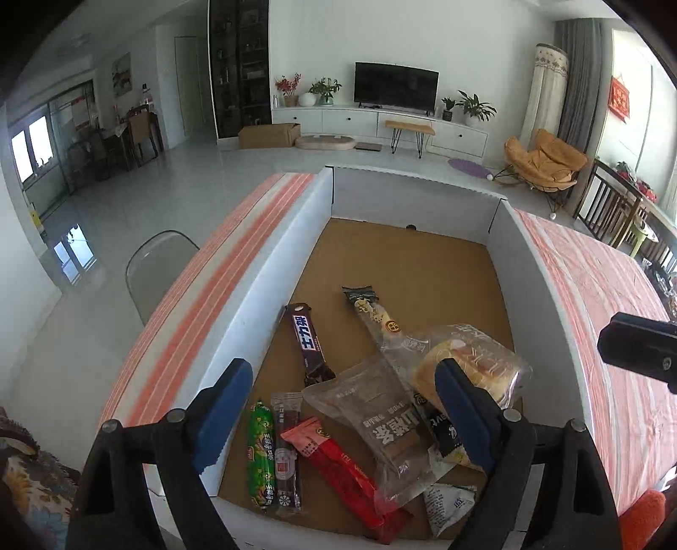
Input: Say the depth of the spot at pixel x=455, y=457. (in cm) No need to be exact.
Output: Maybe 16 cm.
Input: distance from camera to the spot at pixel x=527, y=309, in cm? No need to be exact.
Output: Its depth is about 24 cm.
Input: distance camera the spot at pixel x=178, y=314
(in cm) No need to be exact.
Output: Looks like 27 cm.
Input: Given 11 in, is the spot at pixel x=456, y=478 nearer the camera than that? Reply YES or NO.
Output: YES
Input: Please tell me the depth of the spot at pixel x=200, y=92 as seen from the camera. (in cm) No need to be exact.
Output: Maybe 275 cm.
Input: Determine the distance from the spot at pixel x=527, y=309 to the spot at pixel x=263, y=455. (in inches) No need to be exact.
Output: It's about 12 in.
